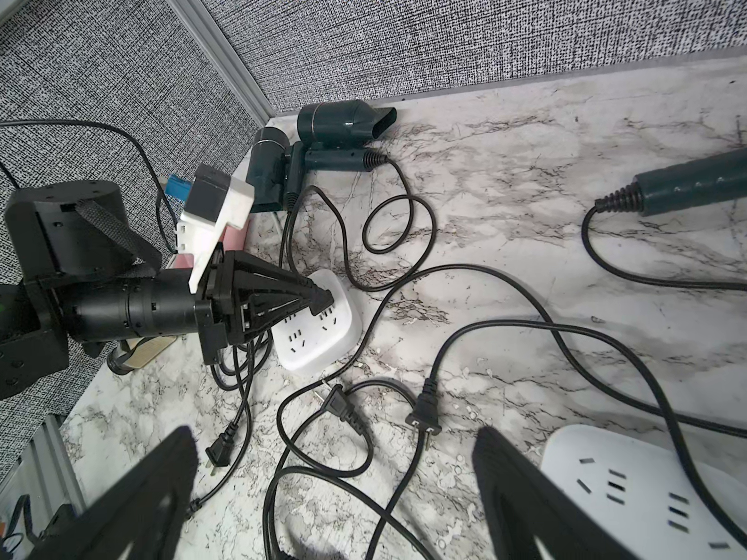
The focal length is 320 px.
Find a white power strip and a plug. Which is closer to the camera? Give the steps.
White power strip: pixel (312, 341), depth ~ 34.6 cm
Plug: pixel (422, 417), depth ~ 26.2 cm
Depths: 26.2 < 34.6
Closer: plug
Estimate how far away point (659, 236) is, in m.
0.263
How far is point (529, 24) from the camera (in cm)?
39.2
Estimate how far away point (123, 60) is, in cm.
58.7
